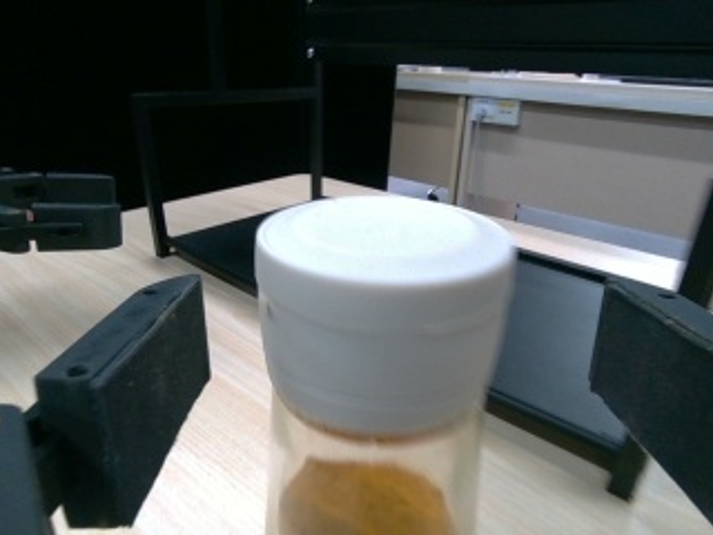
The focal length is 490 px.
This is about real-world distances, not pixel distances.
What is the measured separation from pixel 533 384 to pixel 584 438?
0.04 meters

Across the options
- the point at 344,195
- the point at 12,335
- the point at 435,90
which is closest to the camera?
the point at 12,335

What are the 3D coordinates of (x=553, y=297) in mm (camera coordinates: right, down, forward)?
(144, 22, 354)

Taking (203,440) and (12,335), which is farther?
(12,335)

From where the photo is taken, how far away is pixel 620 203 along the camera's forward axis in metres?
1.40

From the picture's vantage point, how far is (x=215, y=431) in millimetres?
229

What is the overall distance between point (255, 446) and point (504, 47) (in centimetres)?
29.2

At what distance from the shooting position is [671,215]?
4.330 feet

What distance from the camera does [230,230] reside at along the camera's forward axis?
0.44m

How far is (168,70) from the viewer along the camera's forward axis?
1168 mm

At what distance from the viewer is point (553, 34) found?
301mm

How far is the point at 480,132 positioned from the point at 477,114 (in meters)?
0.06

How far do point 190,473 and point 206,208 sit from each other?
374 millimetres

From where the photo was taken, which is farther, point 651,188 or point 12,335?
point 651,188

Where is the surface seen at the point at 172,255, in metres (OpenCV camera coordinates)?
(-0.158, -0.010, 0.416)

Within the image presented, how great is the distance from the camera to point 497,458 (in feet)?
0.78

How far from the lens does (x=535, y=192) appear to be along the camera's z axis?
1.55 m
